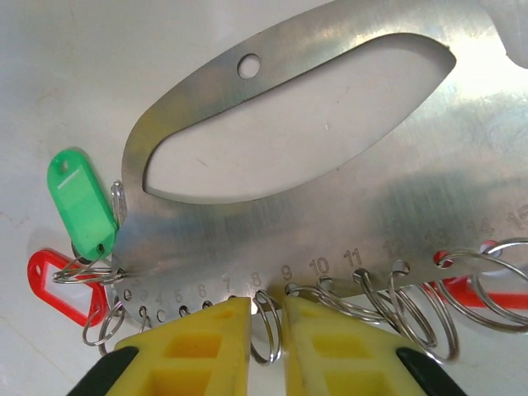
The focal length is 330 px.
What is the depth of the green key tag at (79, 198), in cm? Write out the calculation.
True size ≈ 4.8 cm
Opposite edges: (58, 153), (105, 255)
Size in pixels = sqrt((105 - 58)^2 + (255 - 153)^2) = 112 px
Depth = focal length * true size / size in pixels = 330 * 4.8 / 112 = 14.1 cm
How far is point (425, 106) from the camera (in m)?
0.086
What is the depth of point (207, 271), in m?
0.110
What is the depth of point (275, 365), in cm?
10.6
